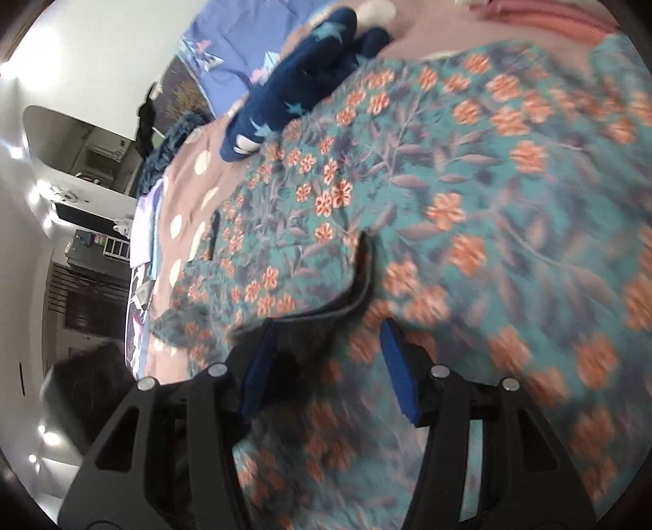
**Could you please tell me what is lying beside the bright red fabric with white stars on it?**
The starry fabric is navy blue, not red.

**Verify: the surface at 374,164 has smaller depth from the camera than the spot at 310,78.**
Yep.

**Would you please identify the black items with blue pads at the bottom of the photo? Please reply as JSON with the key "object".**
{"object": "gripper jaws"}

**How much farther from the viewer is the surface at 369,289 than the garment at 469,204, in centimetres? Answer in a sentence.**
Depth difference is 3.2cm.

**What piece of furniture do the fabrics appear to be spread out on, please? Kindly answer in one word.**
Bed

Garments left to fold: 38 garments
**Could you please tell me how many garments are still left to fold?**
38 garments

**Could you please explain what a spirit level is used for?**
A spirit level is used to check whether a surface is perfectly horizontal or vertical.

